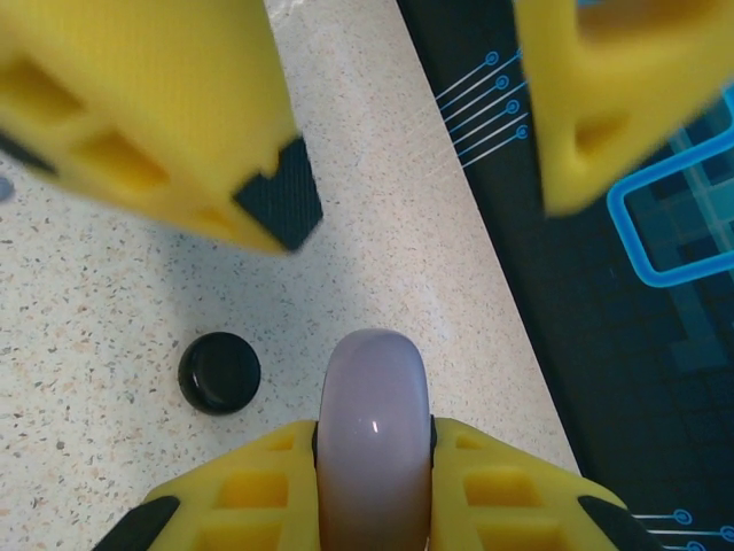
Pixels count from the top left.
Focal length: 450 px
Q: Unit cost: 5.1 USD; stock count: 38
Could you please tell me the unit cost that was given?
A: The unit cost is 5.1 USD.
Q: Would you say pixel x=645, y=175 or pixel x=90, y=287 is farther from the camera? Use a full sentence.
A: Between pixel x=645, y=175 and pixel x=90, y=287, the more distant from the lens is pixel x=645, y=175.
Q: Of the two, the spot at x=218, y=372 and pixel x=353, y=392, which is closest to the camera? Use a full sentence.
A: Checking the spot at x=218, y=372 against pixel x=353, y=392, the one with less depth is pixel x=353, y=392.
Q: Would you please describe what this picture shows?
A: Yellow gripper fingers hold a smooth, pale lilac rounded object above a speckled surface with a round black object on it, beside a dark mat with blue markings.
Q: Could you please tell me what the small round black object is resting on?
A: The small round black object is on a pale speckled surface.
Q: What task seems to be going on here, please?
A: Gripping and holding an object
